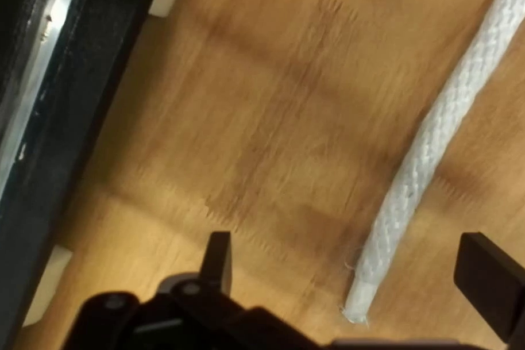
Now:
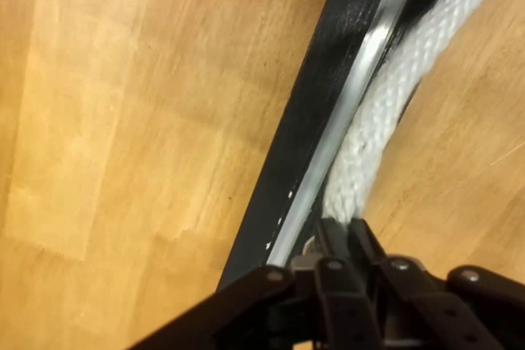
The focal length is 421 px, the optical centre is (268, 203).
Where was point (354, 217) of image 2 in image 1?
moved
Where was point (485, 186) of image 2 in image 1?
out of view
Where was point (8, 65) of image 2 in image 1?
out of view
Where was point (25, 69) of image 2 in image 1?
out of view
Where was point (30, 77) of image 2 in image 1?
out of view
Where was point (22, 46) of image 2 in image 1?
out of view
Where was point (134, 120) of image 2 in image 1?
out of view
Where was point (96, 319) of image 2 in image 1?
out of view
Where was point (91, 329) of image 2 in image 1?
out of view
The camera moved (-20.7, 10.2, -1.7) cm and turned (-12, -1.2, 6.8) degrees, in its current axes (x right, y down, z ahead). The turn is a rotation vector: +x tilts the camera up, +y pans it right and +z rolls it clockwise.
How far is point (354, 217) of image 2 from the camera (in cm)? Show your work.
In image 1: it moved, so can't triangulate
Depth by eye ≈ 16.6 cm
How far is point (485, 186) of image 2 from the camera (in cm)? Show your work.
In image 1: out of view, so can't triangulate
Depth by eye ≈ 32.3 cm
